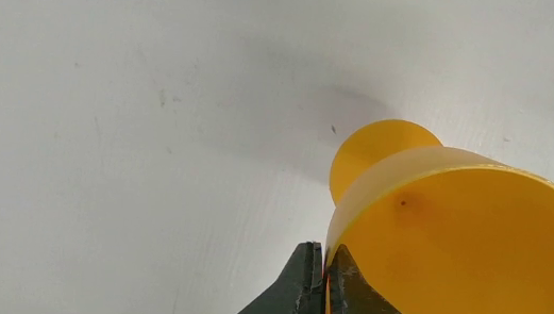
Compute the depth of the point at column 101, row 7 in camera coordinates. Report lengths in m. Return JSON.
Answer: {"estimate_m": 0.376}
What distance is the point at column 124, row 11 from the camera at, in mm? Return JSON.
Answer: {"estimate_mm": 374}
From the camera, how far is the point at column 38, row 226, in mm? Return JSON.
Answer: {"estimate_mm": 407}
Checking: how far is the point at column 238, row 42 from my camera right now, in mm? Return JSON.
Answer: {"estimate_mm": 367}
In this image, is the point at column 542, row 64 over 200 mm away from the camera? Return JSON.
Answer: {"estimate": true}
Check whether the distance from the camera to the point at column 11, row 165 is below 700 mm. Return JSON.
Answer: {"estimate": true}
